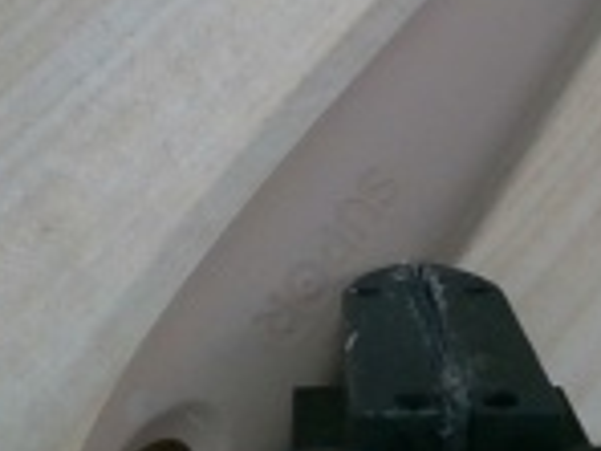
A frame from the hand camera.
depth to the point at (298, 38)	132 millimetres.
the point at (221, 111) distance to camera	128 millimetres.
distance between the point at (298, 38) and the point at (30, 266)	50 millimetres.
the point at (201, 123) ↔ the point at (221, 111) distance	3 millimetres.
camera-to-point at (201, 123) distance	127 millimetres.
camera-to-point at (355, 10) distance	134 millimetres.
the point at (558, 302) depth (from camera)	126 millimetres.
greater camera distance (the point at (30, 266), the point at (330, 192))	The point at (30, 266).
